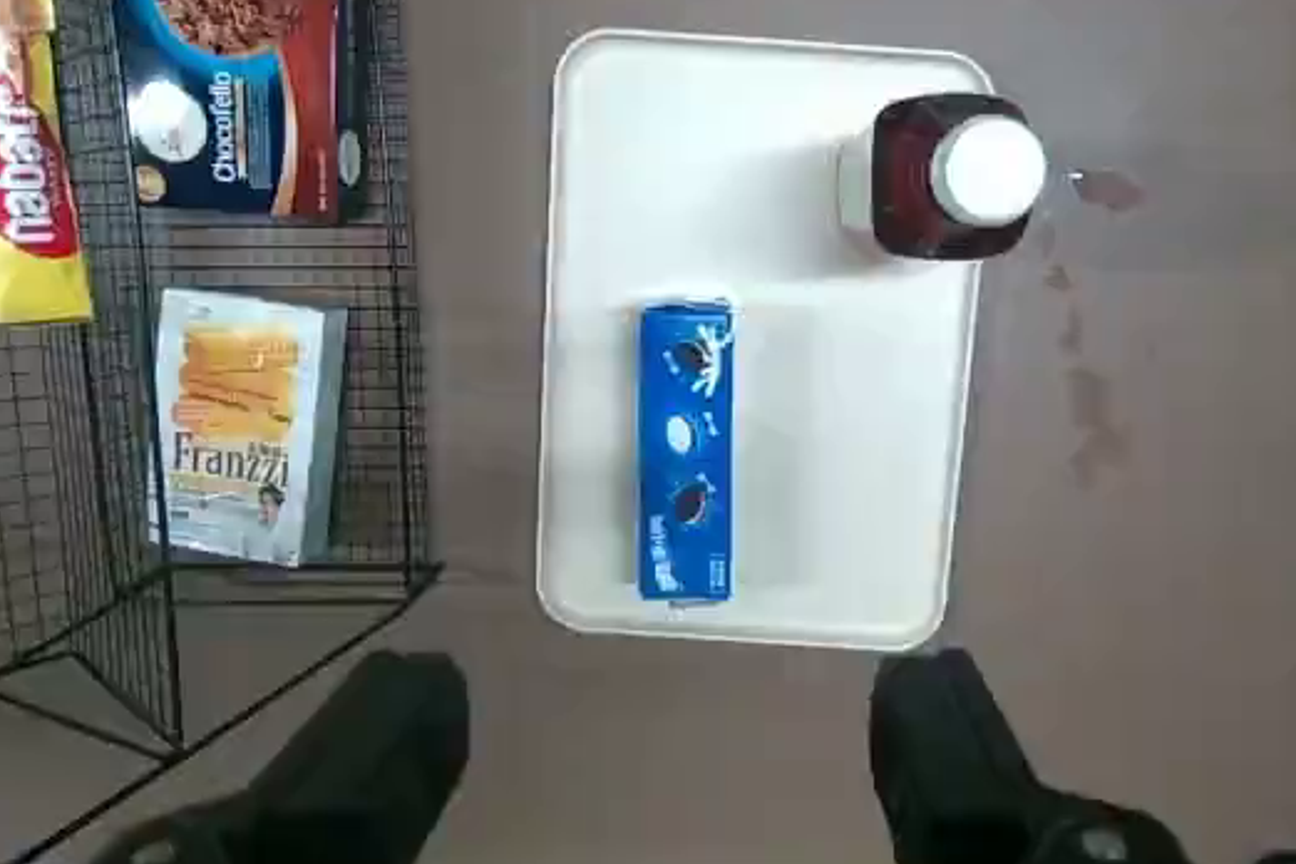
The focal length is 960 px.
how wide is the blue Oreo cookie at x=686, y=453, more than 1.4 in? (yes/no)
yes
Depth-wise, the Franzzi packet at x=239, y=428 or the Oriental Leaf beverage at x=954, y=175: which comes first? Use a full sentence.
In the depth comparison of the Franzzi packet at x=239, y=428 and the Oriental Leaf beverage at x=954, y=175, the closer one is the Oriental Leaf beverage.
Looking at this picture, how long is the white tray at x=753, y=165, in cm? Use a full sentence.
The estimated length of the white tray at x=753, y=165 is 38.1 cm.
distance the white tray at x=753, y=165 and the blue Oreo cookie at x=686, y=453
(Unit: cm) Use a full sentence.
A string stretched from the white tray at x=753, y=165 to the blue Oreo cookie at x=686, y=453 would measure 18.1 cm.
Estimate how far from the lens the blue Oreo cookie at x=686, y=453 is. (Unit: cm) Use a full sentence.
The blue Oreo cookie at x=686, y=453 appears at a camera distance of 55.2 cm.
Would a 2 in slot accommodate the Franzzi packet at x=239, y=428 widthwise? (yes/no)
no
